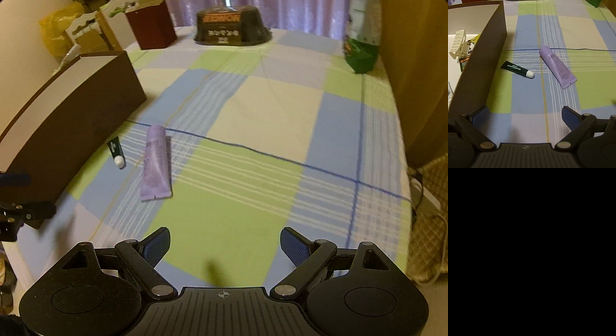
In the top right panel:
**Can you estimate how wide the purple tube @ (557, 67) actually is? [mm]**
35 mm

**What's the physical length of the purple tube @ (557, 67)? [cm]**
11 cm

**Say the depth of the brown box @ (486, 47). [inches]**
9 in

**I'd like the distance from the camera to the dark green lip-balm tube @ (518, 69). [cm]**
30 cm

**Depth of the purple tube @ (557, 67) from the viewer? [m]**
0.29 m

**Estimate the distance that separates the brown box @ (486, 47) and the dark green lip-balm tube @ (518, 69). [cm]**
9 cm

